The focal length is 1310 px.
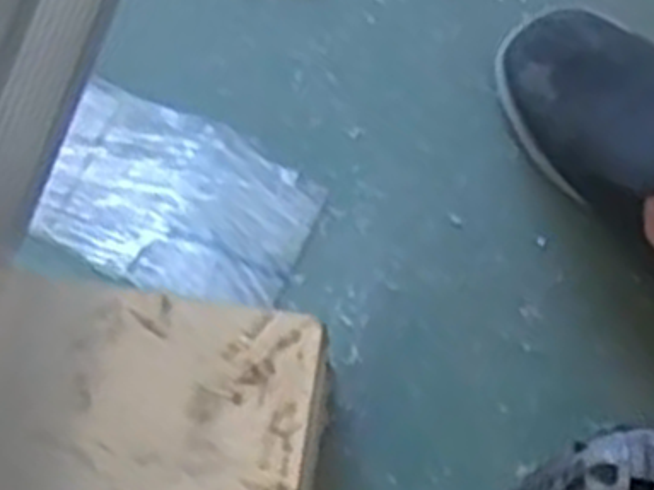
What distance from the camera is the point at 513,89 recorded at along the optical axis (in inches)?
30.93

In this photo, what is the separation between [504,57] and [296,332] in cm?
39.1

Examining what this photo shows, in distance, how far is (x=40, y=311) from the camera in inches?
17.77

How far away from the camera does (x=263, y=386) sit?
44.8cm

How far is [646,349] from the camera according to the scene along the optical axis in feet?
2.534

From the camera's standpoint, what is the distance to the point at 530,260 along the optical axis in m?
0.781

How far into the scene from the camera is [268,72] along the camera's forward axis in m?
0.814

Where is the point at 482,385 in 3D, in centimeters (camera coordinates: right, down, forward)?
(9.2, 8.3, 77.5)

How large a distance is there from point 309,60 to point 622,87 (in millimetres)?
194

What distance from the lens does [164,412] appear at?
0.448 metres

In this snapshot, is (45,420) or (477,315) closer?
(45,420)

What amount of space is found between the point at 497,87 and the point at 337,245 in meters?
0.138

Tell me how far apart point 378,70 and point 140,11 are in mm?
154

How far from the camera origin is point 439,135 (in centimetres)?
80.0

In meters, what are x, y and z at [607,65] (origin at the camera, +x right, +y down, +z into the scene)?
(0.163, -0.104, 0.755)

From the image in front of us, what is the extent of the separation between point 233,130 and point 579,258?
0.222 meters

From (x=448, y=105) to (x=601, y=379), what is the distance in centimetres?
19.0

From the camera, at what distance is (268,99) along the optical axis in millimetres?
811

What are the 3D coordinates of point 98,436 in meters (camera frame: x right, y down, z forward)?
(-0.078, 0.065, 0.447)

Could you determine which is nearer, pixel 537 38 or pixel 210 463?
pixel 210 463

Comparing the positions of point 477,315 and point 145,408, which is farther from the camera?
point 477,315
